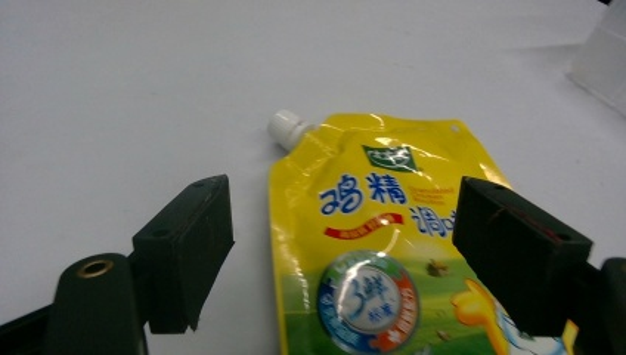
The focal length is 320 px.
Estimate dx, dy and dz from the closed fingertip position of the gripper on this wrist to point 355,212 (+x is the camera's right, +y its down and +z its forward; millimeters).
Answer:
(11, 10, 46)

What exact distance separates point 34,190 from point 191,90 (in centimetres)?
11.3

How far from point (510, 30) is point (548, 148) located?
0.22 metres

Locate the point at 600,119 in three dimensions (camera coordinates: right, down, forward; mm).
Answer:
(256, -52, 284)

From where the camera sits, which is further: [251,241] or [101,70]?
[101,70]

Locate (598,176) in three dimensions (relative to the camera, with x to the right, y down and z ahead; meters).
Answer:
(0.209, -0.001, 0.233)

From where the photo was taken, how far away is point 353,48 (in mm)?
307

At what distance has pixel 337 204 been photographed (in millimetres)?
163

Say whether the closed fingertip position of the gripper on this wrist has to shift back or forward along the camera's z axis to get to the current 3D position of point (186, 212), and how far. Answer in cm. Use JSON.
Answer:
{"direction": "back", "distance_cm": 3.8}

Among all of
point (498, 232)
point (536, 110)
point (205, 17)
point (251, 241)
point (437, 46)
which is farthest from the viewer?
point (437, 46)

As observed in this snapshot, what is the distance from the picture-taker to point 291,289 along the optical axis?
5.38 inches

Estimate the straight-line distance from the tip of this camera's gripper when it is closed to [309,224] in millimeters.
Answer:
47

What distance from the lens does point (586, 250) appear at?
6.4 centimetres

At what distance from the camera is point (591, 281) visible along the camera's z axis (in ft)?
0.21

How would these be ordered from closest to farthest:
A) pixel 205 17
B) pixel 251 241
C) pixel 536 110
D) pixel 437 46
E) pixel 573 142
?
pixel 251 241 < pixel 573 142 < pixel 536 110 < pixel 205 17 < pixel 437 46

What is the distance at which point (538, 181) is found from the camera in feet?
0.73

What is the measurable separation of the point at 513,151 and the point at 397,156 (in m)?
0.11

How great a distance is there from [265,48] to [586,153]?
278 millimetres

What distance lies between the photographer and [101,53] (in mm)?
250

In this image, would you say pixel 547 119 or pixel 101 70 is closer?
pixel 101 70

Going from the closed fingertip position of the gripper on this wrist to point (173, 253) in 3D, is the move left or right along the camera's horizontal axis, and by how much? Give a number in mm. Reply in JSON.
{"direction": "left", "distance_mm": 38}

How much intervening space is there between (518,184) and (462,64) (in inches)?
5.99

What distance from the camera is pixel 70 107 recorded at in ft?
0.68

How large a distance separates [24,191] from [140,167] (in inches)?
2.18

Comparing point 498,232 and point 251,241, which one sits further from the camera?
point 251,241

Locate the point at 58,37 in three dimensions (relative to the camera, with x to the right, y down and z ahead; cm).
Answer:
(-20.5, -11.2, 25.5)

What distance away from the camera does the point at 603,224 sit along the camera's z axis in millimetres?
204
